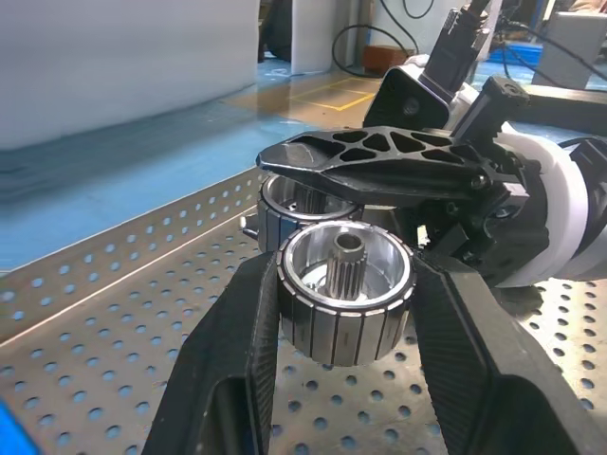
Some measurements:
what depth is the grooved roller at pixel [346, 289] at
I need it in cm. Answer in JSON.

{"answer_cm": 8.8}

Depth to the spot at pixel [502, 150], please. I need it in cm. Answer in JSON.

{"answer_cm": 13.4}

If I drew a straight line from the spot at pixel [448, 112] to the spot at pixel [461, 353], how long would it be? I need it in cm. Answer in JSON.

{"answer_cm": 13.6}

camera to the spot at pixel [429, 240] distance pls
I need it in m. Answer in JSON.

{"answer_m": 0.151}

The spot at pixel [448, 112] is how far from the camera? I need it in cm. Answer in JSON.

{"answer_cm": 17.0}

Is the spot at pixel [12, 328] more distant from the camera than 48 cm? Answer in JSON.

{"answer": false}

